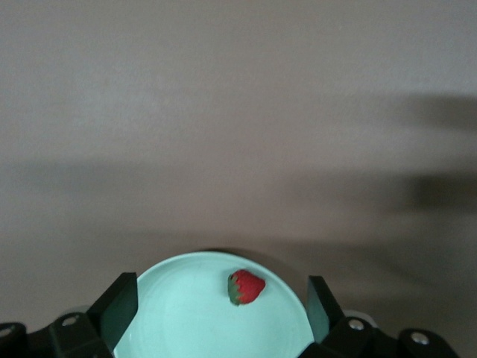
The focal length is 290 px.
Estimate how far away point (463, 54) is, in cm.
24.5
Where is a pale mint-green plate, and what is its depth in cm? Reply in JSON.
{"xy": [186, 318], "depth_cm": 30.2}
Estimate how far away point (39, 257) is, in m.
0.31
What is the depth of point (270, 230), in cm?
28.3
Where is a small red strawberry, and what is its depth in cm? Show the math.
Location: (246, 286)
Edge pixels: (228, 280), (257, 296)
Size in pixels = sqrt((257 - 228)**2 + (296 - 280)**2) = 33 px
Physical size ~ 3.0 cm
Distance = focal length * physical size / size in pixels = 290 * 3.0 / 33 = 26.4 cm
